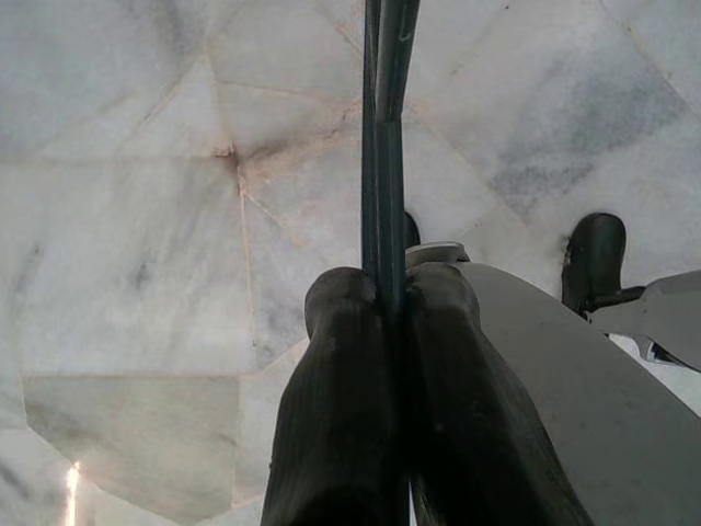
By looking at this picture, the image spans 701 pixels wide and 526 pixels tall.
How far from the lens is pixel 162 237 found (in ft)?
2.087

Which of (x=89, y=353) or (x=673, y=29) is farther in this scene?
(x=89, y=353)

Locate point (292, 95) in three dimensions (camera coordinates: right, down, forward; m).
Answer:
(-0.085, -0.220, 0.588)

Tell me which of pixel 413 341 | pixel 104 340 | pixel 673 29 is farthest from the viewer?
pixel 104 340

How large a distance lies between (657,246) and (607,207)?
87 millimetres

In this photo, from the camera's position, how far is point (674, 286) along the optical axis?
1.455ft

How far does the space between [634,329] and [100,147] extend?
2.387 ft

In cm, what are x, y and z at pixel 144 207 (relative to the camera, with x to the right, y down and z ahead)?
(-30.4, -7.7, 63.0)

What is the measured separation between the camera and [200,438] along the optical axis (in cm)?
69.1

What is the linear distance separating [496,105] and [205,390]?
1.913 ft

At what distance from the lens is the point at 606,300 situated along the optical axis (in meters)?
0.555

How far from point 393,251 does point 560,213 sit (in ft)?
1.884

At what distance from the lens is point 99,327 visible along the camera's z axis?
2.199 feet

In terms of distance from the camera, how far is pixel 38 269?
25.95 inches

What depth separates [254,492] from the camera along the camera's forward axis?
701 millimetres

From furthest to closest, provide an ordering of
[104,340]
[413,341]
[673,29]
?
[104,340] > [673,29] > [413,341]

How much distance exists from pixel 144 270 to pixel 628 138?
691mm

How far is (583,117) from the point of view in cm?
57.5

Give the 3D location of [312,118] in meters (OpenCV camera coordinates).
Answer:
(-0.059, -0.190, 0.590)

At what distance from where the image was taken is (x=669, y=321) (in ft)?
1.460

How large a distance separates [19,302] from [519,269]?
741 millimetres

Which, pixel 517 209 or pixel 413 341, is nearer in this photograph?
pixel 413 341

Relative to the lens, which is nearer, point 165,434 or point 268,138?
point 268,138
